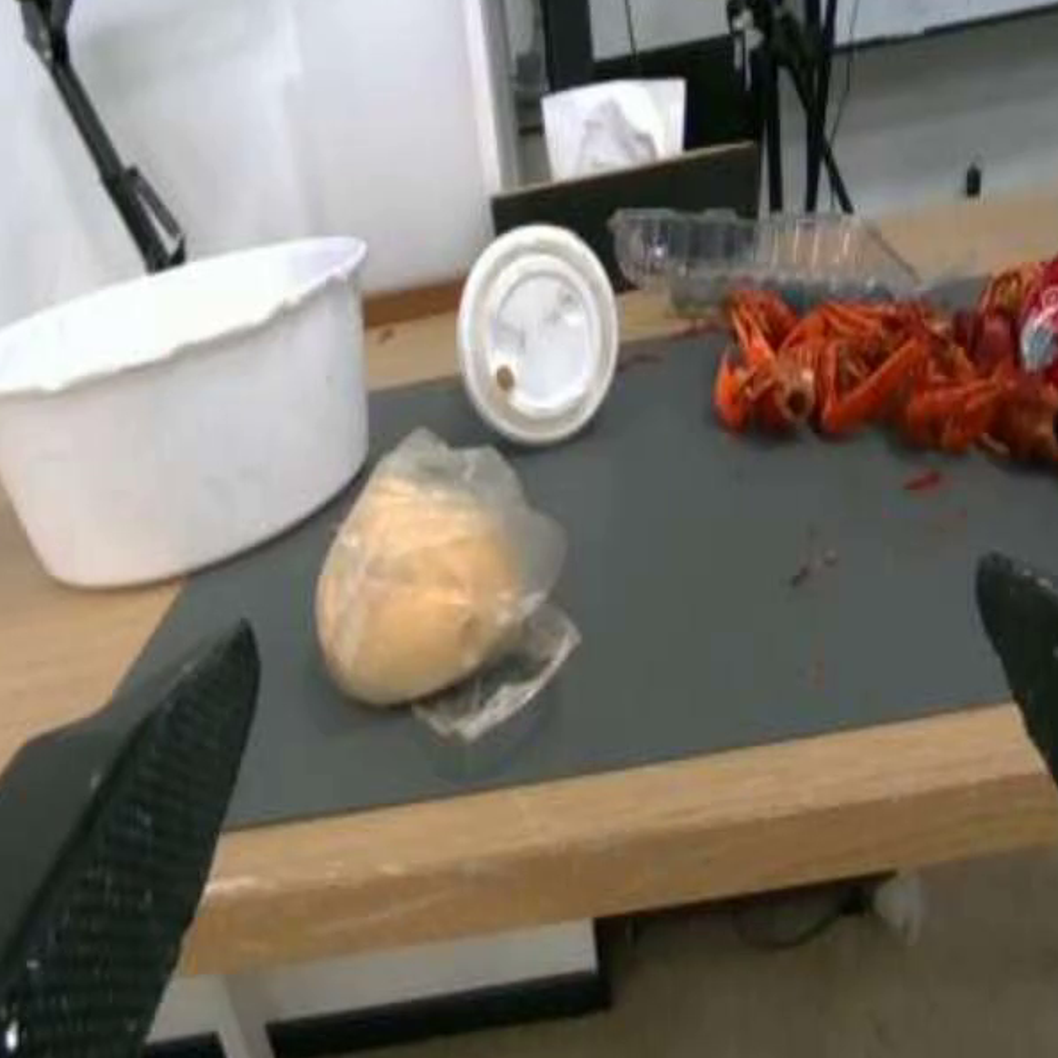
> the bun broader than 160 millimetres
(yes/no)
No
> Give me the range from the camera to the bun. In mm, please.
299
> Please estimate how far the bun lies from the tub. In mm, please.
175
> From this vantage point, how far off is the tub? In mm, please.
397
